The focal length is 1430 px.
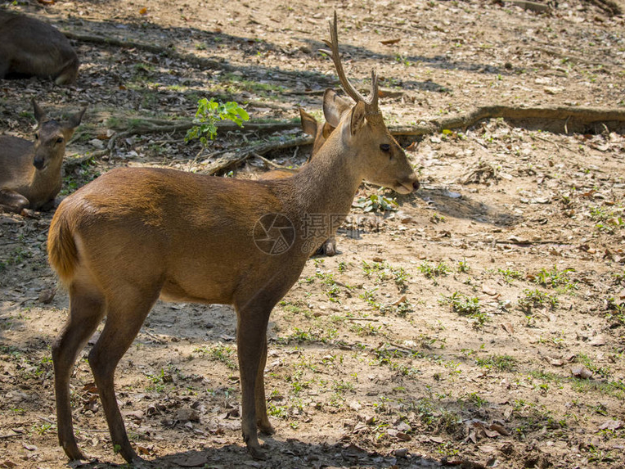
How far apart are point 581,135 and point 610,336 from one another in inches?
388

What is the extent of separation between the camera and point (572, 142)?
2136cm

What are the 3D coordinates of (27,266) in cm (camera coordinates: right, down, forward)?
(-255, 28, 1275)

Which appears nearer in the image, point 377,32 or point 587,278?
point 587,278

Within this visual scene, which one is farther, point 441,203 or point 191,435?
point 441,203

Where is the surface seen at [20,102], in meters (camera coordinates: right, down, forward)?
(-4.00, -1.80, 19.53)

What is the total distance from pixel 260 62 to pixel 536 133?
5165 millimetres

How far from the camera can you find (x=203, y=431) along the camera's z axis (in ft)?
30.7

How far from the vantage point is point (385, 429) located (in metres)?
9.67

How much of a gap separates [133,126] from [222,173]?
5.63 feet

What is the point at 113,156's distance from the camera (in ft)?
56.0

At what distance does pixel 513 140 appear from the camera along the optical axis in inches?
810

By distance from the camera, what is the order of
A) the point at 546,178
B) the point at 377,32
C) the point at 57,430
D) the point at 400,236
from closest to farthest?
the point at 57,430
the point at 400,236
the point at 546,178
the point at 377,32

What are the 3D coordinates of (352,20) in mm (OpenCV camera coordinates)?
(826, -4357, 29107)

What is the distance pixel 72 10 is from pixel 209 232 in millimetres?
18011

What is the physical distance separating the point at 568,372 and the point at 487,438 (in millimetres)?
2017

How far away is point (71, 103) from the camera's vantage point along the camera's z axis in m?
19.8

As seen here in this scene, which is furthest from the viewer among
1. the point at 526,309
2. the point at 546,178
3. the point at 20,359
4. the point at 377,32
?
the point at 377,32

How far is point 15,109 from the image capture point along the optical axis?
62.7 ft

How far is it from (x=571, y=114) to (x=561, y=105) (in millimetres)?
354

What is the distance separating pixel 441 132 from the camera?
19.9 m

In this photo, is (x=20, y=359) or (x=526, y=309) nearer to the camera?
(x=20, y=359)

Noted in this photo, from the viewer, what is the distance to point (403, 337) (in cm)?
1205
